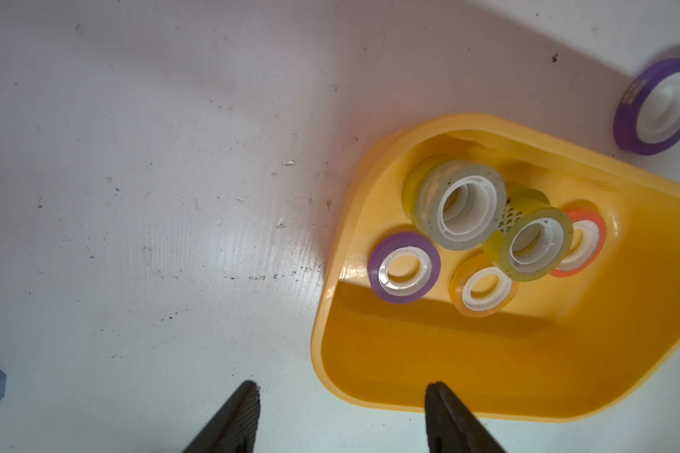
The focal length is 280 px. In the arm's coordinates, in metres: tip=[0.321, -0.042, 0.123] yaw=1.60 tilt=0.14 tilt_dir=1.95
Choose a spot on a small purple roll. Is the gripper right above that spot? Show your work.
Small purple roll: pixel (404, 267)
Going straight down, the gripper lands at: (327, 309)
Error right in the picture ≈ 0.063 m
Error up in the picture ≈ -0.016 m (measured in the arm's xy plane; from this camera angle, the point appears above the landing spot)
Picture right, in the arm's axes = (cos(yaw), sin(yaw)) = (cos(1.60), sin(1.60)) = (-0.029, 1.000)
Picture up, in the arm's axes = (-sin(yaw), cos(yaw)) = (-1.000, -0.029)
Move = error right × picture right + error up × picture up = 0.063 × (-0.029, 1.000) + (-0.016) × (-1.000, -0.029) = (0.014, 0.063) m
Target = tip + move = (0.321, -0.042) + (0.014, 0.063) = (0.335, 0.021) m
Length of the move = √(0.014² + 0.063²) = 0.065 m
Lined up (within 0.02 m)? 0.065 ≥ 0.02, so no
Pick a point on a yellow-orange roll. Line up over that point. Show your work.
Yellow-orange roll: pixel (483, 286)
Going straight down, the gripper lands at: (327, 309)
Error right in the picture ≈ 0.131 m
Error up in the picture ≈ -0.037 m (measured in the arm's xy plane; from this camera angle, the point appears above the landing spot)
Picture right, in the arm's axes = (cos(yaw), sin(yaw)) = (cos(1.60), sin(1.60)) = (-0.029, 1.000)
Picture up, in the arm's axes = (-sin(yaw), cos(yaw)) = (-1.000, -0.029)
Move = error right × picture right + error up × picture up = 0.131 × (-0.029, 1.000) + (-0.037) × (-1.000, -0.029) = (0.033, 0.132) m
Target = tip + move = (0.321, -0.042) + (0.033, 0.132) = (0.354, 0.090) m
Length of the move = √(0.033² + 0.132²) = 0.136 m
Lined up before the move (within 0.02 m)? 0.136 ≥ 0.02, so no
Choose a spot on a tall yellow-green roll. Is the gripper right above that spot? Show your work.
Tall yellow-green roll: pixel (536, 242)
Going straight down, the gripper lands at: (327, 309)
Error right in the picture ≈ 0.143 m
Error up in the picture ≈ 0.010 m
Picture right, in the arm's axes = (cos(yaw), sin(yaw)) = (cos(1.60), sin(1.60)) = (-0.029, 1.000)
Picture up, in the arm's axes = (-sin(yaw), cos(yaw)) = (-1.000, -0.029)
Move = error right × picture right + error up × picture up = 0.143 × (-0.029, 1.000) + 0.010 × (-1.000, -0.029) = (-0.014, 0.143) m
Target = tip + move = (0.321, -0.042) + (-0.014, 0.143) = (0.307, 0.101) m
Length of the move = √((-0.014)² + 0.143²) = 0.144 m
Lined up (within 0.02 m)? 0.144 ≥ 0.02, so no
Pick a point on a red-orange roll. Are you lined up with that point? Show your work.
Red-orange roll: pixel (584, 244)
Going straight down, the gripper lands at: (327, 309)
Error right in the picture ≈ 0.205 m
Error up in the picture ≈ -0.004 m
Picture right, in the arm's axes = (cos(yaw), sin(yaw)) = (cos(1.60), sin(1.60)) = (-0.029, 1.000)
Picture up, in the arm's axes = (-sin(yaw), cos(yaw)) = (-1.000, -0.029)
Move = error right × picture right + error up × picture up = 0.205 × (-0.029, 1.000) + (-0.004) × (-1.000, -0.029) = (-0.002, 0.205) m
Target = tip + move = (0.321, -0.042) + (-0.002, 0.205) = (0.319, 0.163) m
Length of the move = √((-0.002)² + 0.205²) = 0.205 m
Lined up (within 0.02 m)? 0.205 ≥ 0.02, so no
